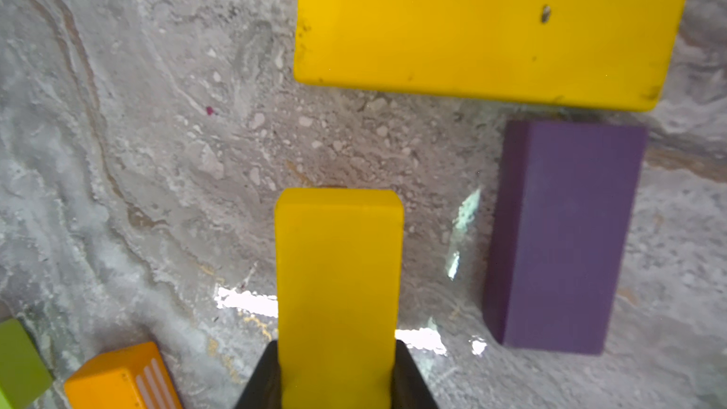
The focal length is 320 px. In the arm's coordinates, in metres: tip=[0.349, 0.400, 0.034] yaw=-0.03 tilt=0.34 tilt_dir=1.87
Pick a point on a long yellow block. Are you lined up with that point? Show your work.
Long yellow block: at (486, 31)
Going straight down, the gripper lands at: (334, 360)
Gap right in the picture ≈ 0.036 m
Gap up in the picture ≈ 0.086 m
Picture right, in the arm's axes = (cos(yaw), sin(yaw)) = (cos(-0.03), sin(-0.03)) = (1.000, -0.030)
Picture up, in the arm's axes = (-sin(yaw), cos(yaw)) = (0.030, 1.000)
Move = gap right × picture right + gap up × picture up = 0.036 × (1.000, -0.030) + 0.086 × (0.030, 1.000) = (0.039, 0.085) m
New position = tip + move = (0.349, 0.400) + (0.039, 0.085) = (0.388, 0.485) m
Distance to move = √(0.039² + 0.085²) = 0.094 m
Lined up (within 0.02 m)? 0.094 ≥ 0.02, so no
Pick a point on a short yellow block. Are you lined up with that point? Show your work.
Short yellow block: at (337, 274)
Going straight down, the gripper lands at: (334, 360)
Gap right in the picture ≈ 0.002 m
Gap up in the picture ≈ 0.032 m
Picture right, in the arm's axes = (cos(yaw), sin(yaw)) = (cos(-0.03), sin(-0.03)) = (1.000, -0.030)
Picture up, in the arm's axes = (-sin(yaw), cos(yaw)) = (0.030, 1.000)
Move = gap right × picture right + gap up × picture up = 0.002 × (1.000, -0.030) + 0.032 × (0.030, 1.000) = (0.003, 0.032) m
New position = tip + move = (0.349, 0.400) + (0.003, 0.032) = (0.352, 0.432) m
Distance to move = √(0.003² + 0.032²) = 0.032 m
Lined up (within 0.02 m)? 0.032 ≥ 0.02, so no
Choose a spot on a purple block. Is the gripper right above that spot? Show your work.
Purple block: at (565, 234)
Going straight down, the gripper lands at: (334, 360)
Gap right in the picture ≈ 0.061 m
Gap up in the picture ≈ 0.039 m
Picture right, in the arm's axes = (cos(yaw), sin(yaw)) = (cos(-0.03), sin(-0.03)) = (1.000, -0.030)
Picture up, in the arm's axes = (-sin(yaw), cos(yaw)) = (0.030, 1.000)
Move = gap right × picture right + gap up × picture up = 0.061 × (1.000, -0.030) + 0.039 × (0.030, 1.000) = (0.062, 0.037) m
New position = tip + move = (0.349, 0.400) + (0.062, 0.037) = (0.411, 0.437) m
Distance to move = √(0.062² + 0.037²) = 0.072 m
Lined up (within 0.02 m)? 0.072 ≥ 0.02, so no
